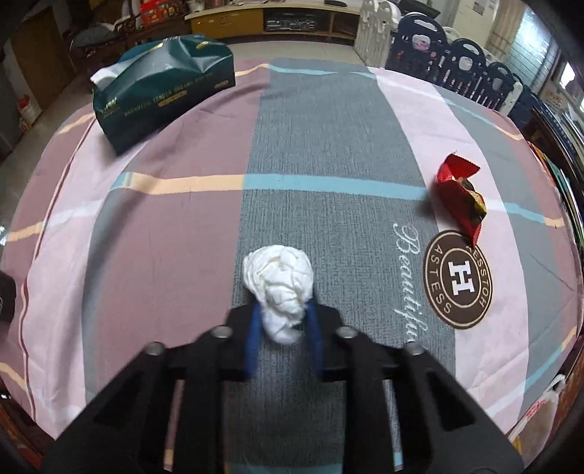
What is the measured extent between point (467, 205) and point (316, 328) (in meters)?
0.158

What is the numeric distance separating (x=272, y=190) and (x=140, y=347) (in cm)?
14.4

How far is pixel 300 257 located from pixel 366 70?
321mm

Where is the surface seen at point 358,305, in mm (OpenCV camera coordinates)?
(46, 43, 127)

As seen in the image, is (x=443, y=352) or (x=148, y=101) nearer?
(x=443, y=352)

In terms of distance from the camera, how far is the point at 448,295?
0.127 m

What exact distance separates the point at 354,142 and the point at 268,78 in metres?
0.141

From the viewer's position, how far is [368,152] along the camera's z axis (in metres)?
0.179

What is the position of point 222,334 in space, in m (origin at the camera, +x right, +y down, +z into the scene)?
(-0.023, 0.039, 0.078)

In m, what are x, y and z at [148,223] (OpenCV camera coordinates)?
(-0.101, -0.008, 0.148)

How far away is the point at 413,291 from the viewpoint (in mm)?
129

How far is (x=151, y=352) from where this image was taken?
63mm

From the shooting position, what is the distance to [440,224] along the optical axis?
151 millimetres

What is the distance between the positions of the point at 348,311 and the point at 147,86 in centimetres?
25.4

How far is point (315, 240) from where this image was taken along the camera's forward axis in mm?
144

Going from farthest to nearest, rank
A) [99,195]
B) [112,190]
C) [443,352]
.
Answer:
[99,195]
[112,190]
[443,352]

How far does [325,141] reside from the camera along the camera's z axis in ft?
0.601

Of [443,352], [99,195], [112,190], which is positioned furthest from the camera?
[99,195]

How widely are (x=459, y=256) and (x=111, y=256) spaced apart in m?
0.275

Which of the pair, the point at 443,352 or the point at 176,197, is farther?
the point at 176,197

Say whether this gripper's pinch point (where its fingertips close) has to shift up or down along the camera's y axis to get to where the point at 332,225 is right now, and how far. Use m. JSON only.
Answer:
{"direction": "up", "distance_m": 0.041}

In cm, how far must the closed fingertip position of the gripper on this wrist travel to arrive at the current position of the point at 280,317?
2.3

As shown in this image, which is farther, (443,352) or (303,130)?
(303,130)

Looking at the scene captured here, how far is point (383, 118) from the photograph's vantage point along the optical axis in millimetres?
204

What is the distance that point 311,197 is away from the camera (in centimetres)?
15.8

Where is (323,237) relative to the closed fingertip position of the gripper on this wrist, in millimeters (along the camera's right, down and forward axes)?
(27, -33, 15)

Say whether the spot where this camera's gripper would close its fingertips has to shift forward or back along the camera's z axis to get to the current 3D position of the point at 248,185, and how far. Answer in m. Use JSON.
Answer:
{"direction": "forward", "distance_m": 0.031}
